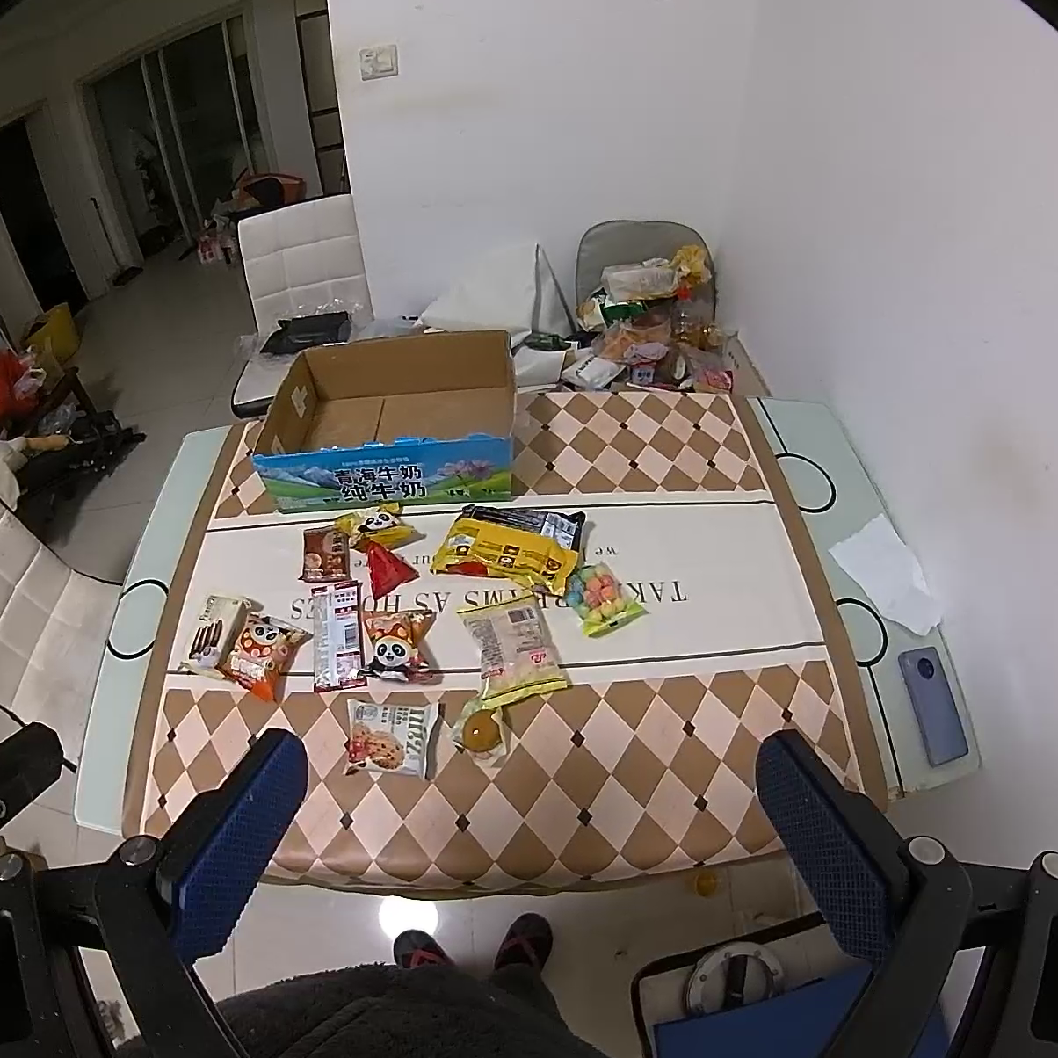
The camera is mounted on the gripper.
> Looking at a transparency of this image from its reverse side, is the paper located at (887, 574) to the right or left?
Left
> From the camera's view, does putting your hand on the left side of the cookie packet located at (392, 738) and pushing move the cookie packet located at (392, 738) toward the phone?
Yes
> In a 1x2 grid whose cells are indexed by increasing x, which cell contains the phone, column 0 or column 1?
Column 1
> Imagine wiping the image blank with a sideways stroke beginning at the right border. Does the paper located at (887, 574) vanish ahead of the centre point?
Yes
